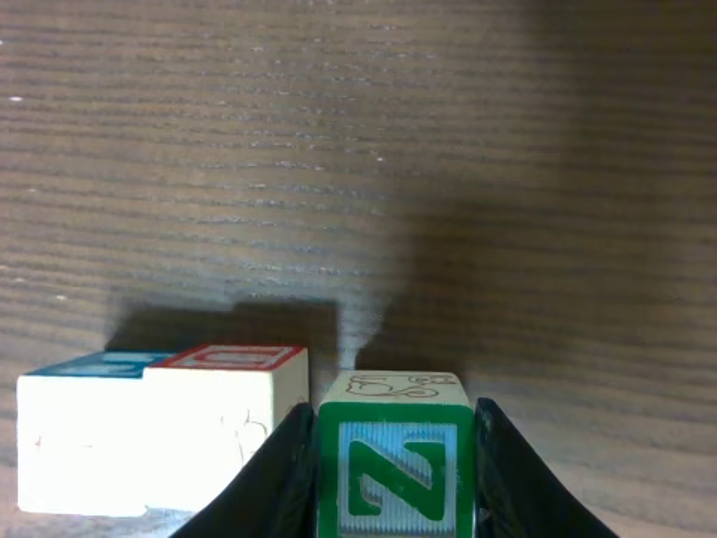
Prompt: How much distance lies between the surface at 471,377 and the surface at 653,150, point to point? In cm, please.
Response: about 7.5 centimetres

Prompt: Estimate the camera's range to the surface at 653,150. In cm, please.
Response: about 11.8 centimetres

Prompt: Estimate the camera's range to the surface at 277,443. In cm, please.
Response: about 7.6 centimetres

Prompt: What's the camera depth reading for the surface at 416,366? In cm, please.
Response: about 12.8 centimetres

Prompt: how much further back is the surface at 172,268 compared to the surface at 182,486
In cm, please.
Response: about 3.1 centimetres

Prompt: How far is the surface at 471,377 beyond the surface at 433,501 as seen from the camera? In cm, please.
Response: about 4.5 centimetres

